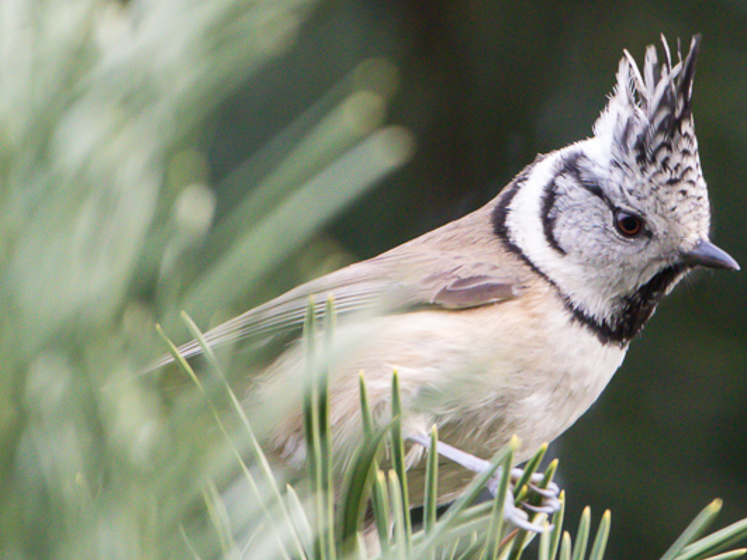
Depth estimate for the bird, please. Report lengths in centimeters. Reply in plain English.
Measured from the camera, the bird is 25.5 centimetres away.

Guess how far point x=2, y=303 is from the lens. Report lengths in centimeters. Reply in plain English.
From the viewpoint of this photo, point x=2, y=303 is 14.0 centimetres away.

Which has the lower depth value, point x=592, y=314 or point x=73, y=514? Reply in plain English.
Looking at point x=592, y=314 and point x=73, y=514, what sits nearer the lens is point x=73, y=514.

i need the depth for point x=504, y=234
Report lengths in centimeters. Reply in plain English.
Point x=504, y=234 appears at a camera distance of 27.1 centimetres.

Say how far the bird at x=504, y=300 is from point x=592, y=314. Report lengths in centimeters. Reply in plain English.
As the crow flies, the bird at x=504, y=300 to point x=592, y=314 is 1.2 centimetres.

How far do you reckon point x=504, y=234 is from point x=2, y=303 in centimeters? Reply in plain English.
Measured in 3D, the distance from point x=504, y=234 to point x=2, y=303 is 13.6 centimetres.

